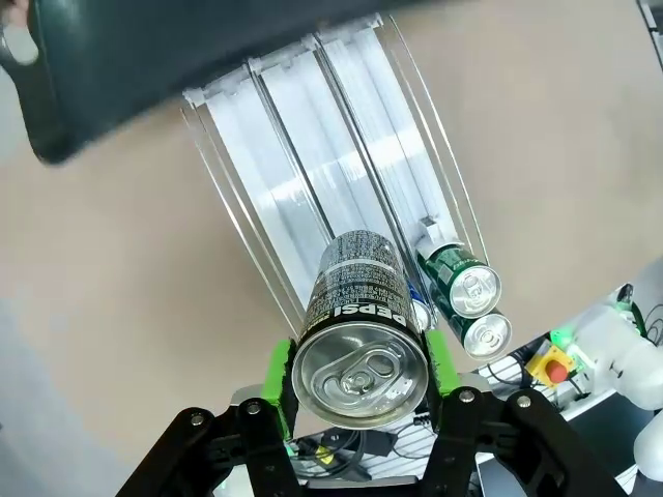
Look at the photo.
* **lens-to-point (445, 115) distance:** 41.9 centimetres
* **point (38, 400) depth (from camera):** 53.0 centimetres
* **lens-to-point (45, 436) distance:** 55.9 centimetres
